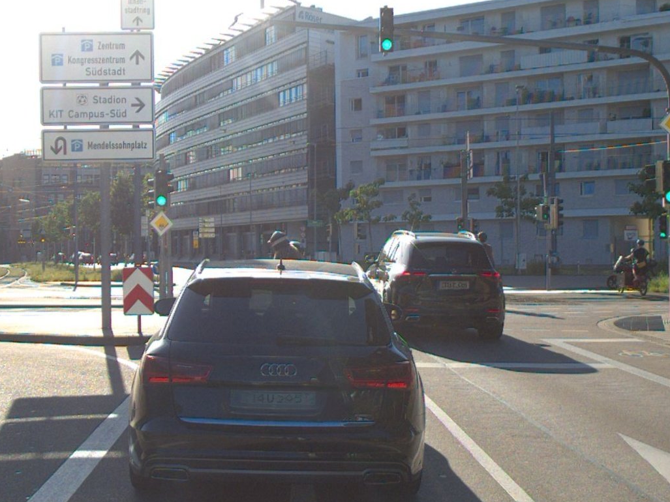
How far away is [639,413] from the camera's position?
33.5ft

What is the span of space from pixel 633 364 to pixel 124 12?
1028cm

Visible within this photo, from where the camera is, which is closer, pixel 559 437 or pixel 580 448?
pixel 580 448

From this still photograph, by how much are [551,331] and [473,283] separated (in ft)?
9.15

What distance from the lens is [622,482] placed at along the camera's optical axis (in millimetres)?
7244

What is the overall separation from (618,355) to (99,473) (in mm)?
10062

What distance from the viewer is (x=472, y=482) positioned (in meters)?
7.12

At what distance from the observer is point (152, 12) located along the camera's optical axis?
18414mm

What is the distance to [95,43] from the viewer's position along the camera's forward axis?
18350mm

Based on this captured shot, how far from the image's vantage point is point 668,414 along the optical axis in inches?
399

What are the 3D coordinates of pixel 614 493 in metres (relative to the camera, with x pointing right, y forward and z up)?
(1.83, 6.97, -1.52)

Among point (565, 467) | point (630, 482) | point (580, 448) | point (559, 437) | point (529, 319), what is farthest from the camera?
point (529, 319)

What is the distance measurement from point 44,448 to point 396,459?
3393mm

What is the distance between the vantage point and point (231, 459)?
5.78 m

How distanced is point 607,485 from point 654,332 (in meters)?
12.4

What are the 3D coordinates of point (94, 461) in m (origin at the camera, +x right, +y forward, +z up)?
(-1.75, 7.61, -1.46)

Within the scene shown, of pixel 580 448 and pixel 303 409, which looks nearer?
pixel 303 409

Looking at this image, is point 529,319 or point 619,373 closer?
point 619,373

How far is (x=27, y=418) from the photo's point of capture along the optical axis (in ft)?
31.8

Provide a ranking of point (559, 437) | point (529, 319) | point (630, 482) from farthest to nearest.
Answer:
point (529, 319) → point (559, 437) → point (630, 482)

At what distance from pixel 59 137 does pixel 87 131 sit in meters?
0.49

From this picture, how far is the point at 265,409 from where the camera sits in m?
5.94

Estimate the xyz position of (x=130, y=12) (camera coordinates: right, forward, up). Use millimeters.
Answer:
(-3578, 18385, 3995)
